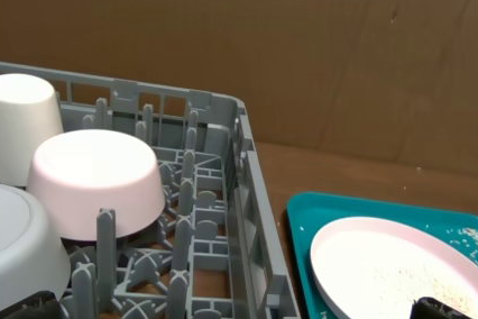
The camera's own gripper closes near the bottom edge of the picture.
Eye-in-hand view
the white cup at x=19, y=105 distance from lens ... 30 cm
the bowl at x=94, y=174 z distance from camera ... 28 cm
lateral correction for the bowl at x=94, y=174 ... Left
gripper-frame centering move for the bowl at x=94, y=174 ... 11 cm to the left and 5 cm down
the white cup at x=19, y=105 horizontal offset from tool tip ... 18 cm to the left
